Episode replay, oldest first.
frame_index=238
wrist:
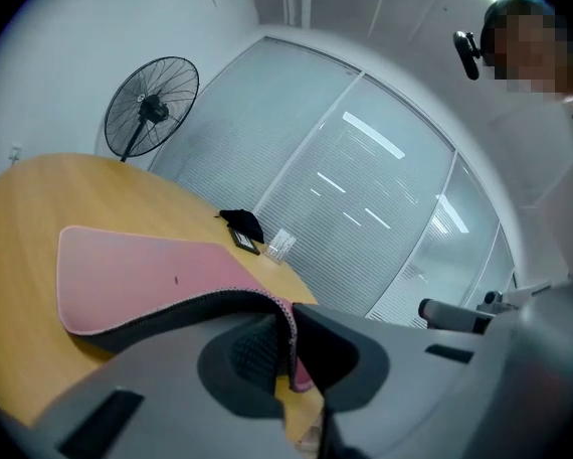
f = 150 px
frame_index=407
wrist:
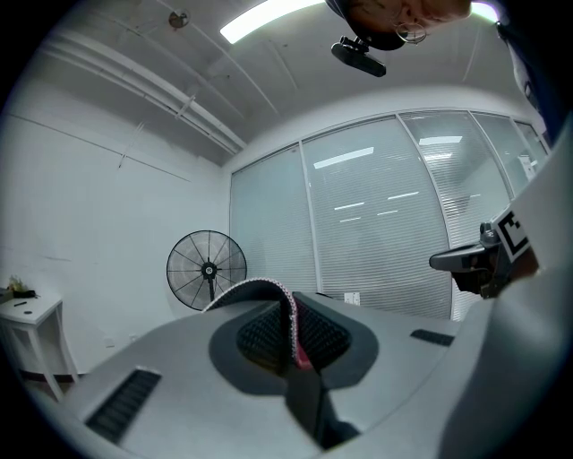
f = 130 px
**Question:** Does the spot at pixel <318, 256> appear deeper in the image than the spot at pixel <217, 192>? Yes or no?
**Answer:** No

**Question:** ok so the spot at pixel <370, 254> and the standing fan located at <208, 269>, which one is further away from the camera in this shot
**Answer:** standing fan located at <208, 269>

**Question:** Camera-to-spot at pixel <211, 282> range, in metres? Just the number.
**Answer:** 1.128

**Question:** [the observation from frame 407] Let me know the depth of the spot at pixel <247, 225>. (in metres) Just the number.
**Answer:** 1.466

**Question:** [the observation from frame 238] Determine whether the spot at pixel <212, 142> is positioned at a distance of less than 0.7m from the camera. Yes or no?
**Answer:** No

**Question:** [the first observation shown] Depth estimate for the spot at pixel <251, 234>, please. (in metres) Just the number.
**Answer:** 0.734

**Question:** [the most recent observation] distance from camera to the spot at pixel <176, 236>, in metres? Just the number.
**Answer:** 1.167

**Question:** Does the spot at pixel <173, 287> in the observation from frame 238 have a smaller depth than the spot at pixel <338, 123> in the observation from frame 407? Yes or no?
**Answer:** Yes

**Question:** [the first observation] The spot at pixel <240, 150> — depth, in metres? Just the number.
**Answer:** 0.945

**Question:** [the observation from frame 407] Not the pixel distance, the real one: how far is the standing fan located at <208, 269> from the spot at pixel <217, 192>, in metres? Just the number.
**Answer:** 1.107

